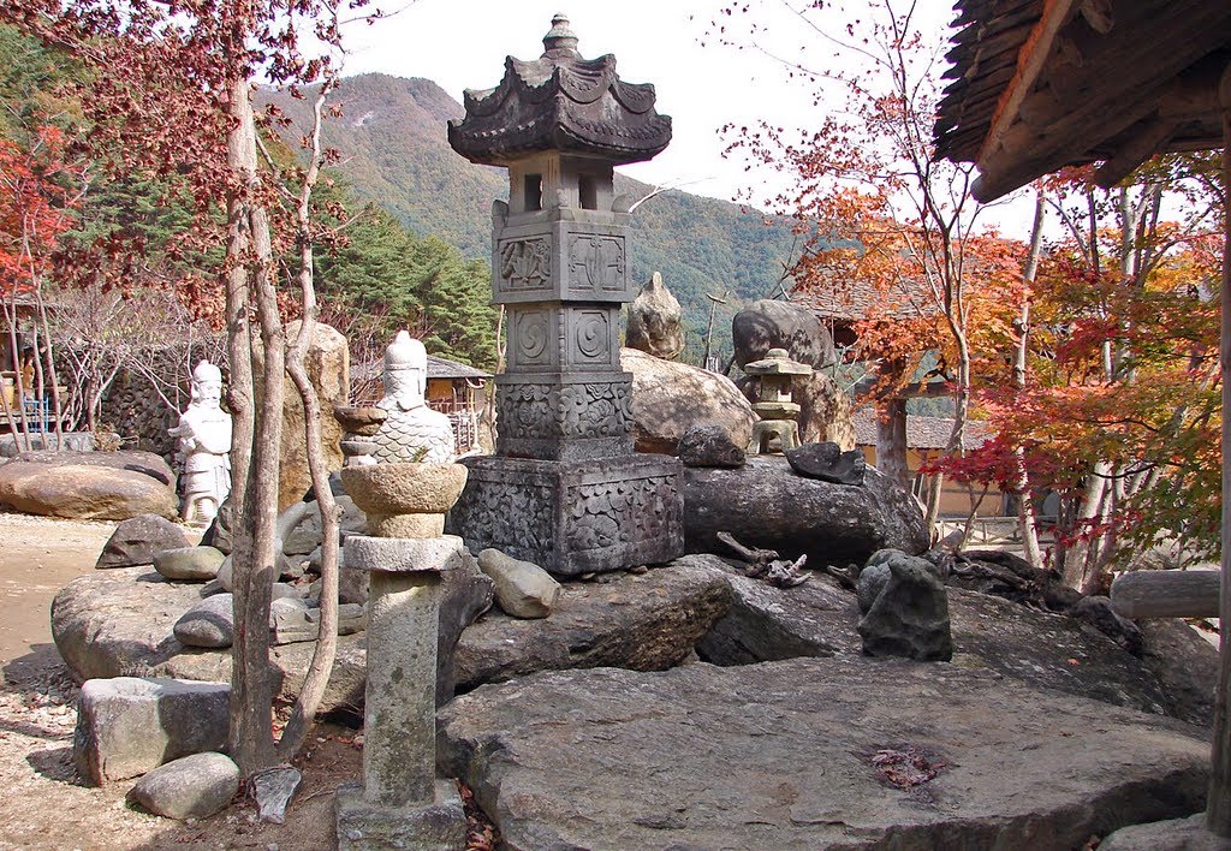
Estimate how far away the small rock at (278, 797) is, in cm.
425.4
